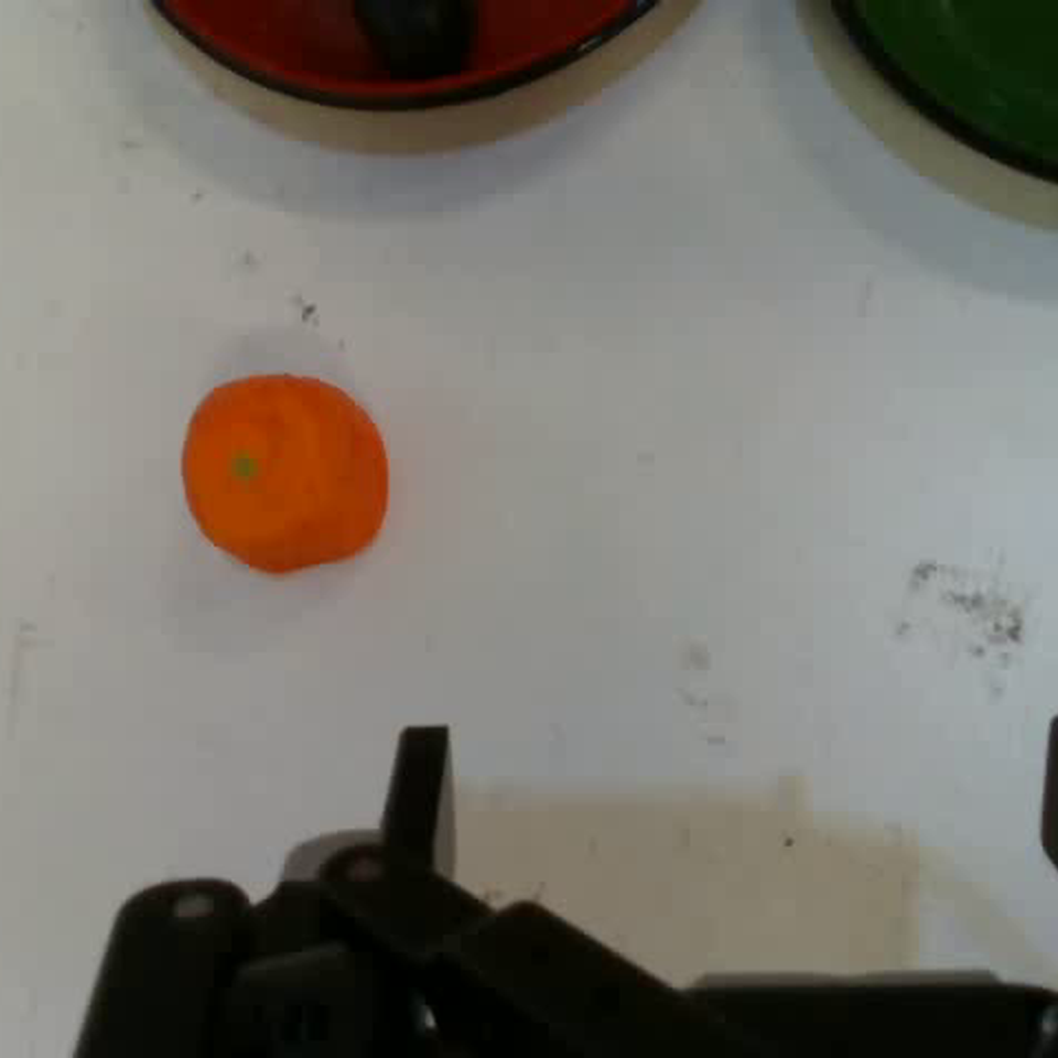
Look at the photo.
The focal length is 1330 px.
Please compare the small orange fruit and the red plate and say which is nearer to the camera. The small orange fruit.
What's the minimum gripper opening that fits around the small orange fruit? 0.064m.
